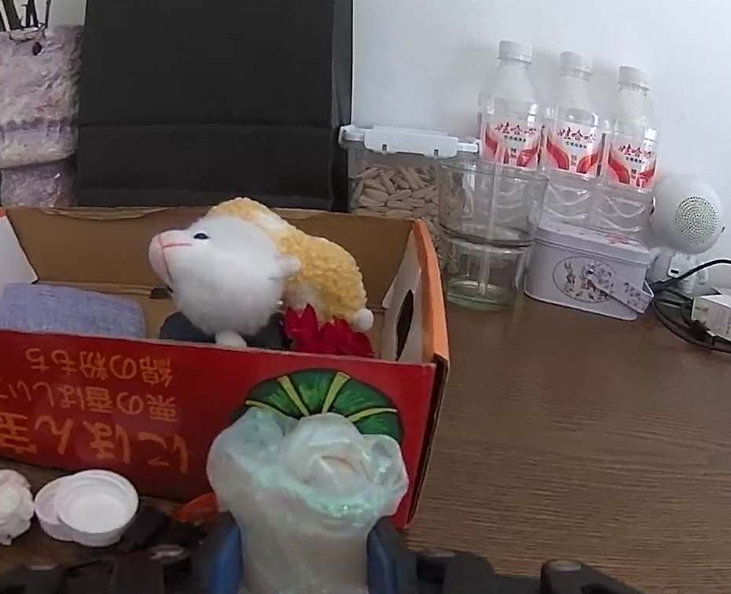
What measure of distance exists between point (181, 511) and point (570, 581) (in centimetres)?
15.1

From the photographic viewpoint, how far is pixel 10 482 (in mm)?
178

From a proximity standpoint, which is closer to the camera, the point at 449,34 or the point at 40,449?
the point at 40,449

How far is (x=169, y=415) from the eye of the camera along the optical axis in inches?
7.60

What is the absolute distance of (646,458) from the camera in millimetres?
269

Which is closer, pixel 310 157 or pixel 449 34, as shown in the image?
pixel 310 157

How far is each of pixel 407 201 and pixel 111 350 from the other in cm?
35.2

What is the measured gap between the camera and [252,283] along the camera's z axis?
0.249m

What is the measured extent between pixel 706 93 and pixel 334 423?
613mm

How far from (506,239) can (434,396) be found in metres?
0.293

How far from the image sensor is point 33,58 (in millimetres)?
478

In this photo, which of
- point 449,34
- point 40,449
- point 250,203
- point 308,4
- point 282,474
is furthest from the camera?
point 449,34

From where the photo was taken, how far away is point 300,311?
273 millimetres

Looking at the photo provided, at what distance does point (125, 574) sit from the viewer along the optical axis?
0.249 feet

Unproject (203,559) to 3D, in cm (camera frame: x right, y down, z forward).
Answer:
(-2.8, 4.6, 9.1)

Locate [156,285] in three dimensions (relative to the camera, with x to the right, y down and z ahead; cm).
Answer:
(-15.7, -1.1, 42.0)

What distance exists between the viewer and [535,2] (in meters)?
0.530
